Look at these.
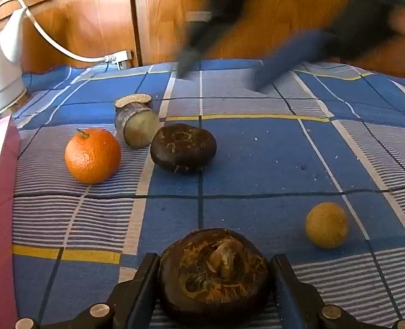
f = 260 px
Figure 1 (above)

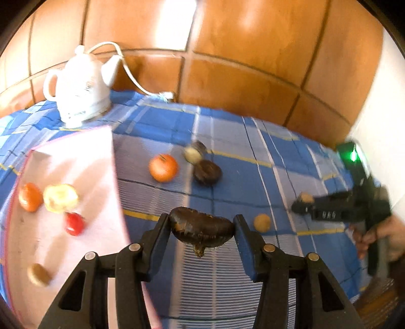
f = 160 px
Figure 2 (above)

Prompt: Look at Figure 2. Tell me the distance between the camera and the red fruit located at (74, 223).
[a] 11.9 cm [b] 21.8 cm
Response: [a] 11.9 cm

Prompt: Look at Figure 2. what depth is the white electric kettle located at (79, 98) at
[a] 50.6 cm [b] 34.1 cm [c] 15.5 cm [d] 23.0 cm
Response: [d] 23.0 cm

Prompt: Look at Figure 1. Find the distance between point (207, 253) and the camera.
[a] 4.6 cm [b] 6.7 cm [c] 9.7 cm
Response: [c] 9.7 cm

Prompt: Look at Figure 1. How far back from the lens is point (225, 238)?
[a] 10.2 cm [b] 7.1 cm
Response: [a] 10.2 cm

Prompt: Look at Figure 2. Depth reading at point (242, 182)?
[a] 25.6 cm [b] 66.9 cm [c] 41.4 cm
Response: [a] 25.6 cm

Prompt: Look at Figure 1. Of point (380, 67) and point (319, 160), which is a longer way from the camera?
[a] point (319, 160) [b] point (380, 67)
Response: [b] point (380, 67)

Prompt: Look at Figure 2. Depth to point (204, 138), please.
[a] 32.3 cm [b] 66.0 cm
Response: [a] 32.3 cm

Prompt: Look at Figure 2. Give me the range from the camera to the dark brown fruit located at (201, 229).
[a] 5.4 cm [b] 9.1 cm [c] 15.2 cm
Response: [b] 9.1 cm

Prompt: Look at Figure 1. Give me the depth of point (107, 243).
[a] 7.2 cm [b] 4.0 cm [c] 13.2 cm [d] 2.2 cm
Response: [c] 13.2 cm

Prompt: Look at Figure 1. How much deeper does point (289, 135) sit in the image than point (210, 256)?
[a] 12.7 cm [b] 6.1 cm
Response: [a] 12.7 cm

